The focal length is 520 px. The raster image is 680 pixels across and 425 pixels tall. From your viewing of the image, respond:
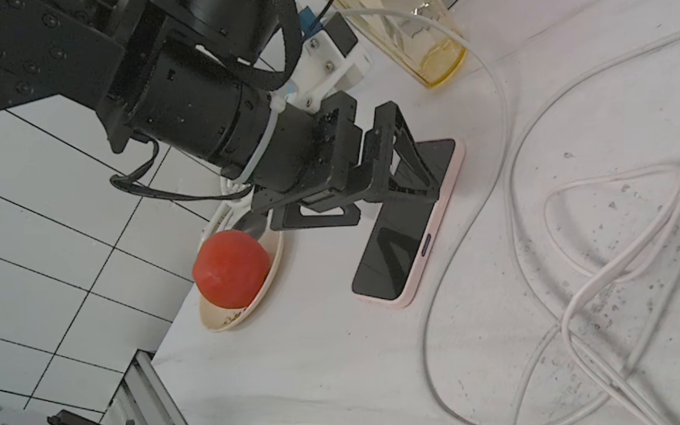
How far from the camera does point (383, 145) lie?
1.133 feet

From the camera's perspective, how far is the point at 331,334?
1.594ft

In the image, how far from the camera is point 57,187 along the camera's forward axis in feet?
2.39

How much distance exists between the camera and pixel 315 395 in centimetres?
46.4

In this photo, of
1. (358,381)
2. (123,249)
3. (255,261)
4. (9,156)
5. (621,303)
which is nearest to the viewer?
(621,303)

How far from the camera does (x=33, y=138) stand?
2.327 feet

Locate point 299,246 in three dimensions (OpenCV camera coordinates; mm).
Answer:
(-39, 37, 600)

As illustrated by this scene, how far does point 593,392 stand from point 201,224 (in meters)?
0.64

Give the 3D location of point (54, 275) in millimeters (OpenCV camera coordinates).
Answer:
(-342, 79, 738)

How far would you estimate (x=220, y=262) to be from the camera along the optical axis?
1.940 feet

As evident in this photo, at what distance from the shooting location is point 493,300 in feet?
1.18

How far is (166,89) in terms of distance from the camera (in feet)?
0.98

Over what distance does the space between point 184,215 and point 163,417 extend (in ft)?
0.88

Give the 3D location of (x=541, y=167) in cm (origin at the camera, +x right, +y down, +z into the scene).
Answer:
(15.5, -3.2, 38.5)

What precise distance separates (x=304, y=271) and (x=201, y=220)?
11.59 inches

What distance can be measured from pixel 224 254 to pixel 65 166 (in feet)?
0.85

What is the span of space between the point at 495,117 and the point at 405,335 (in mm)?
194

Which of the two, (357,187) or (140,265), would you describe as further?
(140,265)

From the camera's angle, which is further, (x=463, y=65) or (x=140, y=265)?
(x=140, y=265)

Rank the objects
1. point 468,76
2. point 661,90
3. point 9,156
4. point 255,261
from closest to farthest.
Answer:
point 661,90 < point 468,76 < point 255,261 < point 9,156

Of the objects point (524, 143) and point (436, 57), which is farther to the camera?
point (436, 57)

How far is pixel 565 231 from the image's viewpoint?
34.0cm

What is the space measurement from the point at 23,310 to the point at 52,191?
0.14 meters
